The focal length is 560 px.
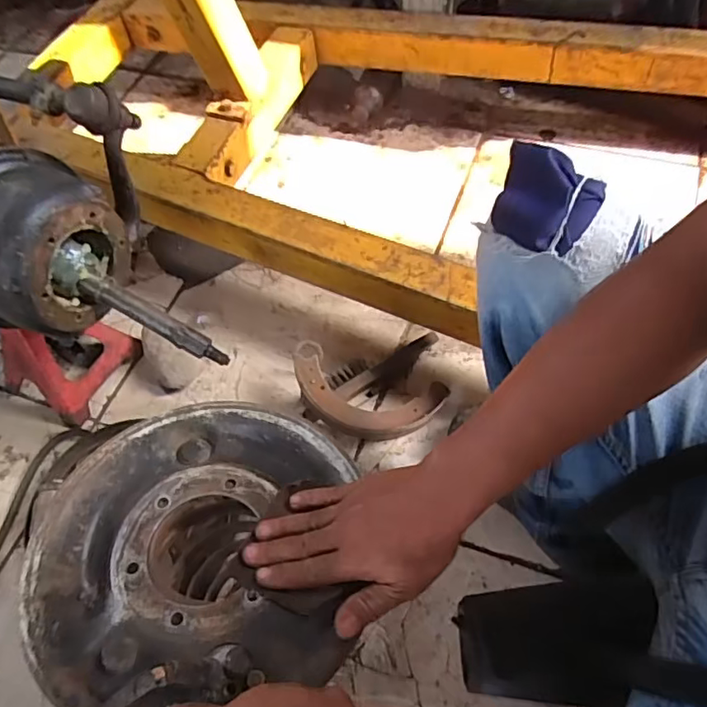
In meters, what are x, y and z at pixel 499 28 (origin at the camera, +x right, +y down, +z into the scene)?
(0.262, -0.575, 1.044)

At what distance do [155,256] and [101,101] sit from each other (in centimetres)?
49.1

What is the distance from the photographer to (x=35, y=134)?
3.059ft

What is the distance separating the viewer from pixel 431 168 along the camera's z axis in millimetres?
1135

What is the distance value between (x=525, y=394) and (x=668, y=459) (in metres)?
0.138

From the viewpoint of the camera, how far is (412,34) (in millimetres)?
1039

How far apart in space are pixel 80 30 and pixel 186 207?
1.743 ft

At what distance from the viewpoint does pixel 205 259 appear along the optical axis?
1.044m

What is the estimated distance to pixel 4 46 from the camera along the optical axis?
1431mm

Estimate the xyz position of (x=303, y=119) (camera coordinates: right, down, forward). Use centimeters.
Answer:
(-10.4, -48.6, 121.9)

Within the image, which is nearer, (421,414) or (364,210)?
(421,414)

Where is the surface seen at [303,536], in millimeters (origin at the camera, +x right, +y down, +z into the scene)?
(-38, 142, 420)

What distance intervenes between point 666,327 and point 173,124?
1194 millimetres

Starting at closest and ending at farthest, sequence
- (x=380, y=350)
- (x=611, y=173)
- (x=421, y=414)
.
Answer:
(x=421, y=414)
(x=380, y=350)
(x=611, y=173)

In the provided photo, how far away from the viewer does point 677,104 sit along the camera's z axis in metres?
1.073

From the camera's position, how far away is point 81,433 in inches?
33.57

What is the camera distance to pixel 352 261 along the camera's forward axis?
2.548 ft

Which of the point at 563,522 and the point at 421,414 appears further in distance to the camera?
the point at 421,414

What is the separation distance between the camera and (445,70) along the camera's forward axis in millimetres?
1077

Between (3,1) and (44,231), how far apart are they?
130.2 centimetres

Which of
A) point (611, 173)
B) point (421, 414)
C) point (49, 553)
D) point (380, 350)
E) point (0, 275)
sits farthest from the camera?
point (611, 173)

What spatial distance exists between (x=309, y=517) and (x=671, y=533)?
27.7 centimetres

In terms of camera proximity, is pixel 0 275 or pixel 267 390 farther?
pixel 267 390
